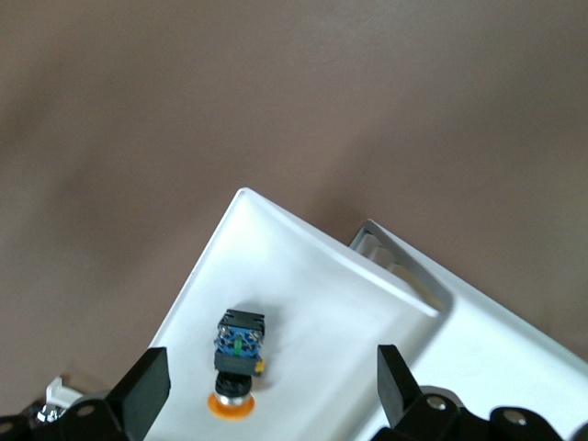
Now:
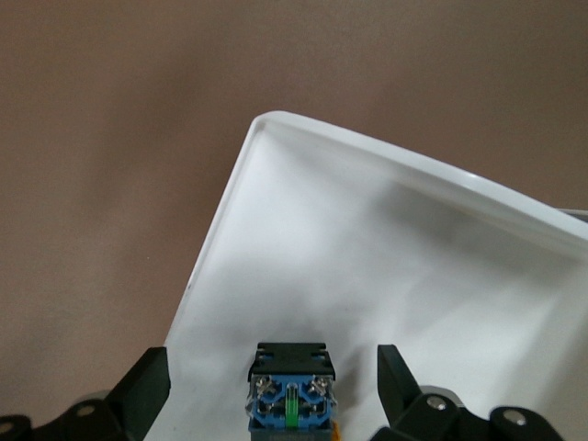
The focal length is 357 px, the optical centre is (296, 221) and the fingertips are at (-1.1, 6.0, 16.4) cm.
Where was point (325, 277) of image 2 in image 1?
[269, 280]
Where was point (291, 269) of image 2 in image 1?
[251, 270]
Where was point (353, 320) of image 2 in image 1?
[282, 304]
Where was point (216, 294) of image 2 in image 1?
[208, 278]
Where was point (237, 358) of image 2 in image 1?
[215, 314]
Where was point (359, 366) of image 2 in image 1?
[283, 330]
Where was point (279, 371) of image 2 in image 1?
[234, 325]
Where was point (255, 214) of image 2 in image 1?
[235, 238]
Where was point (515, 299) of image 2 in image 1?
[376, 307]
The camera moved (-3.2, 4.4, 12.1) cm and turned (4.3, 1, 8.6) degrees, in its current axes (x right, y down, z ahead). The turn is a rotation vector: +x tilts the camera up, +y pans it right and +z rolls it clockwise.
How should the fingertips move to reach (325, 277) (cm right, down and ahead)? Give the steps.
In image 1: (269, 280)
Lens distortion: small
Without the rotation = (269, 280) rotated by (-4.3, -1, -8.6) degrees = (274, 312)
Parallax in x = 274 − 325 = -51 px
Pixels from centre = 274 − 296 = -22 px
Depth = (focal length × move right − pixels from centre × move ahead) / parallax = (357 × (-3.2) − (-22) × 12.1) / (-51) = (-1142.4 − (-266.2)) / (-51) = -876.2 / (-51) = 17.2 cm
Right of the camera = (x − centre x) × depth / focal length = (325 − 296) × 17.2 / 357 = 1.4 cm
Down from the camera = (y − centre y) × depth / focal length = (277 − 221) × 17.2 / 357 = 2.7 cm
Offset = (right, down, depth) − fingertips = (1.4, 2.7, 17.2) − (-1.1, 6.0, 16.4) = (2.5, -3.3, 0.8) cm
Would closing now pinch that exact spot? no
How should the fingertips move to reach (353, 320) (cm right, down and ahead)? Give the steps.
In image 1: (282, 304)
Lens distortion: small
Without the rotation = (282, 304) rotated by (-4.3, -1, -8.6) degrees = (290, 334)
Parallax in x = 290 − 353 = -63 px
Pixels from centre = 290 − 296 = -6 px
Depth = (focal length × move right − pixels from centre × move ahead) / parallax = (357 × (-3.2) − (-6) × 12.1) / (-63) = (-1142.4 − (-72.6)) / (-63) = -1069.8 / (-63) = 17.0 cm
Right of the camera = (x − centre x) × depth / focal length = (353 − 296) × 17.0 / 357 = 2.7 cm
Down from the camera = (y − centre y) × depth / focal length = (320 − 221) × 17.0 / 357 = 4.7 cm
Offset = (right, down, depth) − fingertips = (2.7, 4.7, 17.0) − (-1.1, 6.0, 16.4) = (3.8, -1.3, 0.6) cm
Would closing now pinch that exact spot? maybe
